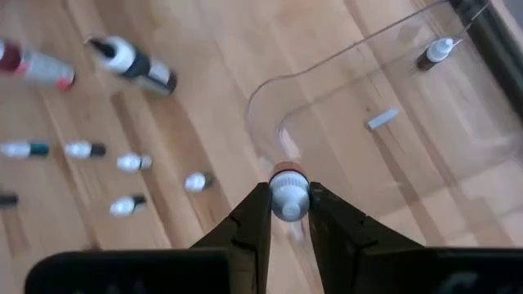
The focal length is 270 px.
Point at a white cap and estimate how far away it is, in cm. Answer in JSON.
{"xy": [289, 184], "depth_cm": 9.8}
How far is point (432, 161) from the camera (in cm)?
28.0
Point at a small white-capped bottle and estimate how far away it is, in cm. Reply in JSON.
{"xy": [131, 162], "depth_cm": 29.3}
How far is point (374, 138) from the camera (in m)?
0.290
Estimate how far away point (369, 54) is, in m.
0.294
